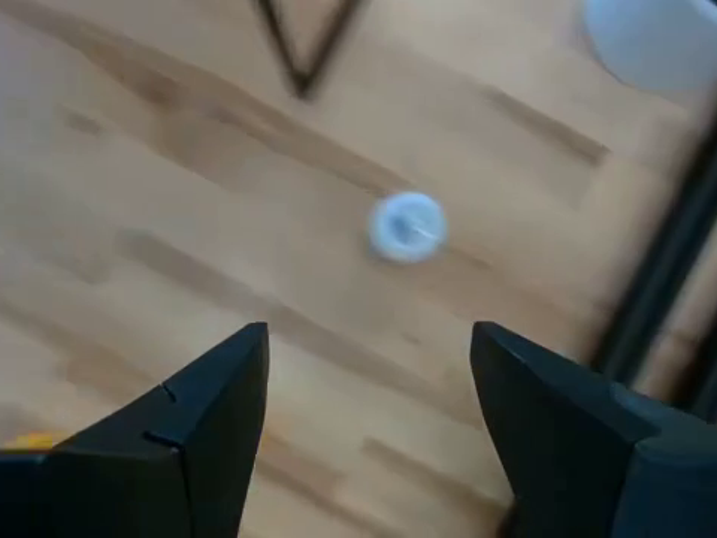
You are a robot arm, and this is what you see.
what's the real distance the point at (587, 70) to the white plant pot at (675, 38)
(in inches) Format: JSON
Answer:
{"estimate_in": 2.3}
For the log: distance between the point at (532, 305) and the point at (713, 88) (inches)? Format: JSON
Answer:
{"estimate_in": 6.5}
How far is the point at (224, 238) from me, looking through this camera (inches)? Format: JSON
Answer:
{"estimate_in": 12.0}
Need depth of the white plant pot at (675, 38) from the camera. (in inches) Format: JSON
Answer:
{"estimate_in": 9.8}
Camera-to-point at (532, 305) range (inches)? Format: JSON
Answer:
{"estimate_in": 11.9}
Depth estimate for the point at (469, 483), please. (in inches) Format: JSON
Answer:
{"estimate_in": 11.8}
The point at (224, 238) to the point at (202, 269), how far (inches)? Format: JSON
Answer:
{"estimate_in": 1.0}
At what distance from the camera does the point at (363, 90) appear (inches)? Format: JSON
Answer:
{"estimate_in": 12.1}
